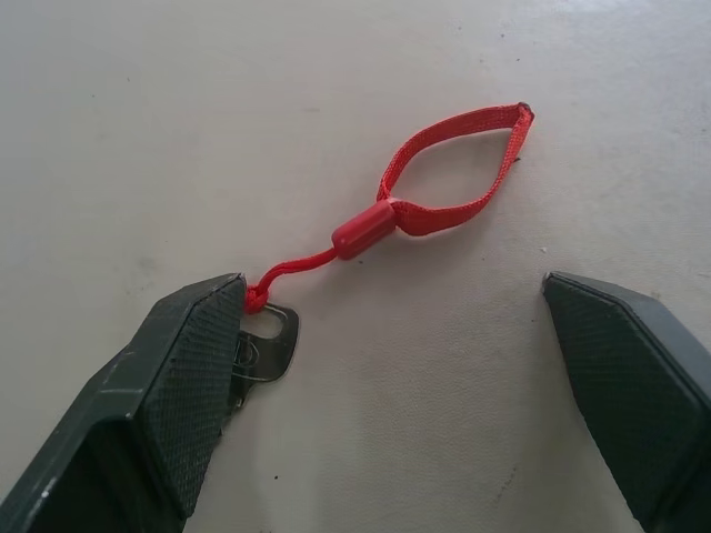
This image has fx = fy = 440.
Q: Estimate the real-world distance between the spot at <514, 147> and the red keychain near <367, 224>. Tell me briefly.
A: Best guess: 1.8 in.
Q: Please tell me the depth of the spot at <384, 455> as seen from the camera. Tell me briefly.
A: Estimated at 3.6 in.
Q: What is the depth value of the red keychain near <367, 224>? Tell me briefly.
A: Looks like 3.9 in.
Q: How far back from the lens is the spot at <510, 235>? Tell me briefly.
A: I'd estimate 4.3 in.
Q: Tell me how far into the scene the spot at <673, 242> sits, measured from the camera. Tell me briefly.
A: Roughly 4.1 in from the viewpoint.
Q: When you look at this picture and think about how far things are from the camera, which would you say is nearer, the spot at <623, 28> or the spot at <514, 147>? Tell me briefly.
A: The spot at <514, 147> is the nearer one.
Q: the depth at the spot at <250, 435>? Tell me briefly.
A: 3.8 in or so.
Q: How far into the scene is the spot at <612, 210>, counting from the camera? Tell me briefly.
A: Roughly 4.3 in.
